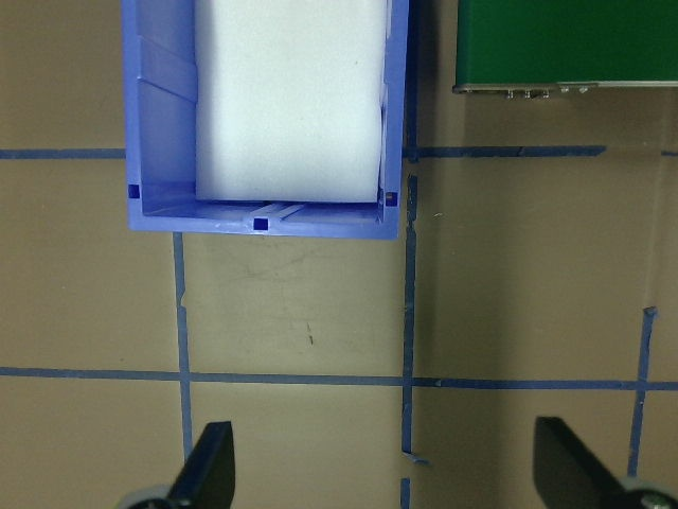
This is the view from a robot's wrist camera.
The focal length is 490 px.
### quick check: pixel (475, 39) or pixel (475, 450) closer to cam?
Pixel (475, 39).

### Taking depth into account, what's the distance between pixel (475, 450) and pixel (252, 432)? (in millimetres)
~245mm.

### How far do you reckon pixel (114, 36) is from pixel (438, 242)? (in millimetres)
~382mm.

